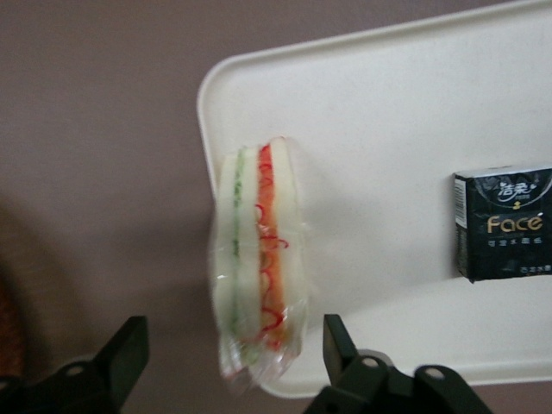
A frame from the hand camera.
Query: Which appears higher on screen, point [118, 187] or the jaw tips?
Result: Point [118, 187]
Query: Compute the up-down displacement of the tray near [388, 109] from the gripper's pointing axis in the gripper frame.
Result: Up by 11.0 cm
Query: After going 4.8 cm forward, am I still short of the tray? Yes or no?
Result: Yes
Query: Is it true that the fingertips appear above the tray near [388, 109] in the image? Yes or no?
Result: No
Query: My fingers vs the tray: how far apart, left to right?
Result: Right by 8.9 cm
